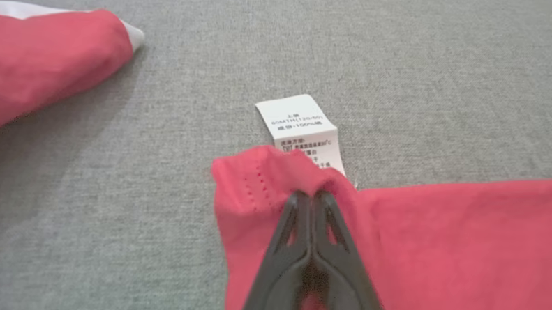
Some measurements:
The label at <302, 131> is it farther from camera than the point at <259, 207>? yes
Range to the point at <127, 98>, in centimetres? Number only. 15.7
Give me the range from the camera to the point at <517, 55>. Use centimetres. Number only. 18.3
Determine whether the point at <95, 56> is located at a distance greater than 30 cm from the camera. no
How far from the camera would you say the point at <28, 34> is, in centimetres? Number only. 14.3
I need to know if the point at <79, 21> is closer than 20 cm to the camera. yes
